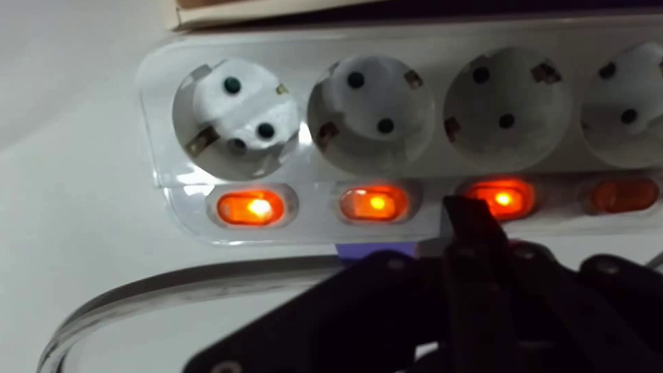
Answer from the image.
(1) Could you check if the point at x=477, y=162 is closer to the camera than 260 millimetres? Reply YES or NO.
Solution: YES
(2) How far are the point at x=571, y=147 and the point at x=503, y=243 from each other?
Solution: Approx. 47 millimetres
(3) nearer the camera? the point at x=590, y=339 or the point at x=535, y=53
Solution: The point at x=590, y=339
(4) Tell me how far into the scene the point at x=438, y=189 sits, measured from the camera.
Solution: Approx. 166 millimetres
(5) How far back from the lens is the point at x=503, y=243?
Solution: Approx. 133 millimetres
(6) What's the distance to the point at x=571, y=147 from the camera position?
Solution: Approx. 155 millimetres
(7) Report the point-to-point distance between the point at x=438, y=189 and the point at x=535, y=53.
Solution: Approx. 53 millimetres
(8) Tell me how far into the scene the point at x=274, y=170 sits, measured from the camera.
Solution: Approx. 169 millimetres
